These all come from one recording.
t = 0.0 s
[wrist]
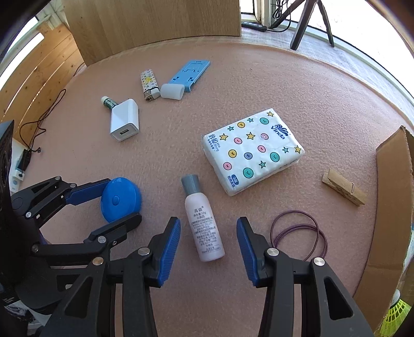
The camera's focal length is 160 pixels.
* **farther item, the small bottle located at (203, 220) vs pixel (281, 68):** pixel (281, 68)
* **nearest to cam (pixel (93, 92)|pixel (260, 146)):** pixel (260, 146)
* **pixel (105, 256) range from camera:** 8.9 cm
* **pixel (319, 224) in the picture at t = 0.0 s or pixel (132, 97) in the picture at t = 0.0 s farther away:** pixel (132, 97) in the picture at t = 0.0 s
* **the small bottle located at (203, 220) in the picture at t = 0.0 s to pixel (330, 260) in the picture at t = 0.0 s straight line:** 12.9 cm
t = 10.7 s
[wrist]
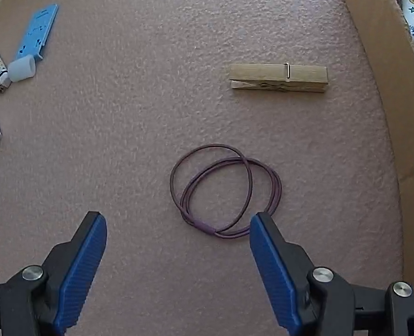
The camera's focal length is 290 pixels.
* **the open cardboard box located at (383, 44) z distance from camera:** 12.2 cm
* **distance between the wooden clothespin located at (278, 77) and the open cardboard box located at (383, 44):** 6.6 cm
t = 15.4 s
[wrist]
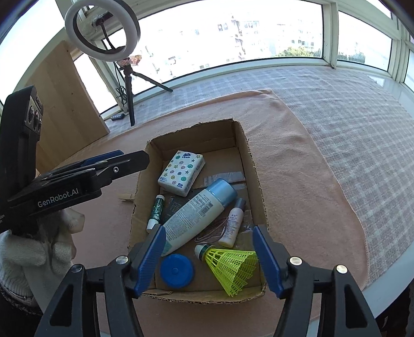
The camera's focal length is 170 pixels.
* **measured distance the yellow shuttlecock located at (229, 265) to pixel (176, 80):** 62.0 cm
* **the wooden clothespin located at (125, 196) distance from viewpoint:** 30.6 cm
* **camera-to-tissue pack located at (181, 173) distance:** 26.8 cm
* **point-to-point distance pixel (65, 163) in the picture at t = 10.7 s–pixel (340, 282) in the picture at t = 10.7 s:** 18.9 cm
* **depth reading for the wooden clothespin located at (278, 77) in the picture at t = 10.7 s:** 15.7 cm
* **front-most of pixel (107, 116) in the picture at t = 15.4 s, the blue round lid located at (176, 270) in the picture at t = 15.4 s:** the blue round lid located at (176, 270) in the picture at t = 15.4 s
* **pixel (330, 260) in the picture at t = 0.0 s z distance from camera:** 10.4 cm
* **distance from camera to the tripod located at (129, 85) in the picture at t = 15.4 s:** 43.2 cm
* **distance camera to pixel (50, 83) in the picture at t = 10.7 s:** 21.7 cm
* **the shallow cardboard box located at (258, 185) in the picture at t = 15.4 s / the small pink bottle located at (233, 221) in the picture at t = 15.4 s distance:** 5.9 cm
